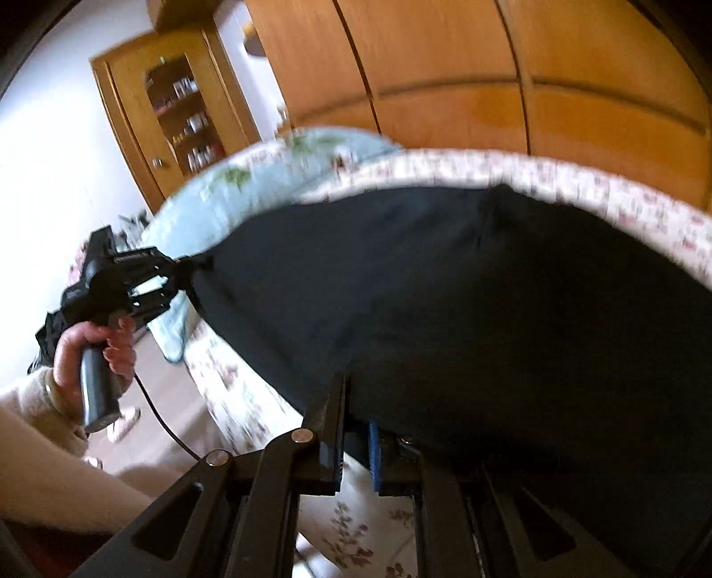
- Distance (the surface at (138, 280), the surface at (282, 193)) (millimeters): 323
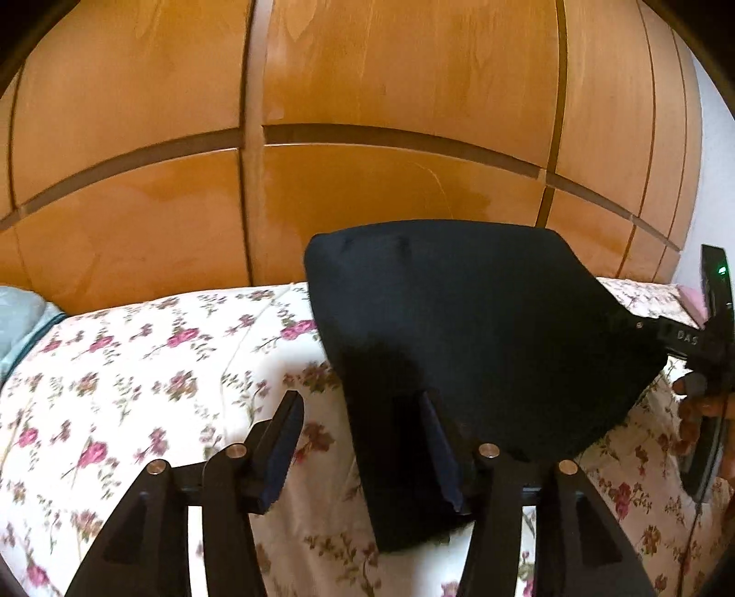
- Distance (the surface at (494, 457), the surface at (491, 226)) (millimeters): 222
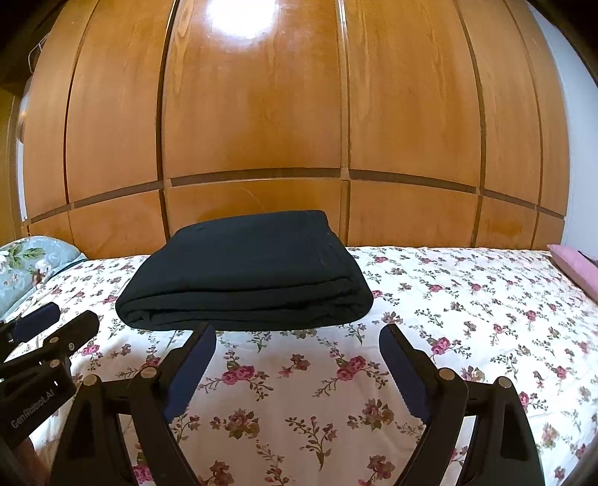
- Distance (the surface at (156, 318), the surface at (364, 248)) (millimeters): 384
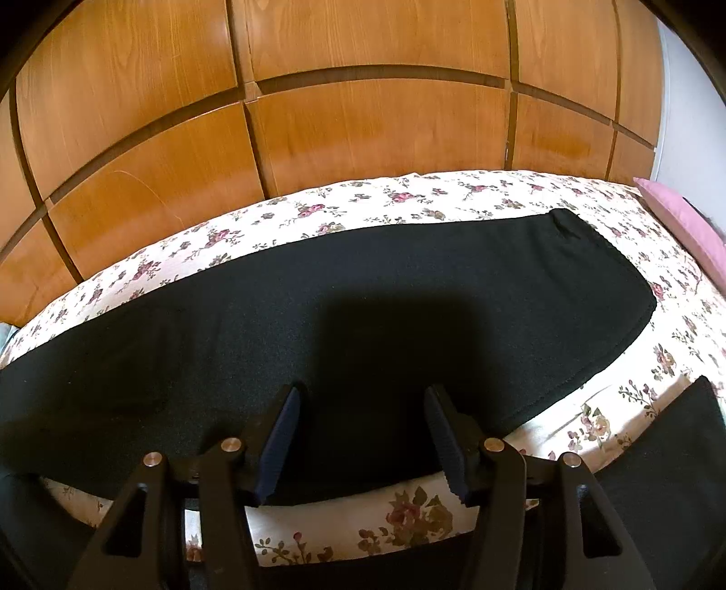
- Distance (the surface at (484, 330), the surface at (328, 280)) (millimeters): 95
